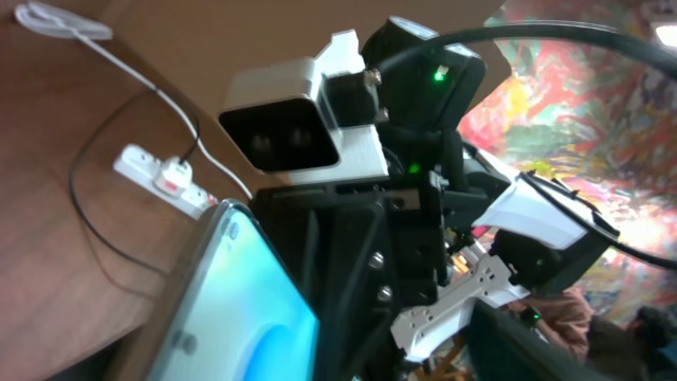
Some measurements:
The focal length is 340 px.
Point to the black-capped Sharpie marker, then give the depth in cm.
I can't find the black-capped Sharpie marker in this picture.
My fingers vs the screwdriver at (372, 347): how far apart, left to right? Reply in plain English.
I don't see a screwdriver.
Point to the glowing phone, then give the depth in cm.
(238, 307), 8.5 centimeters
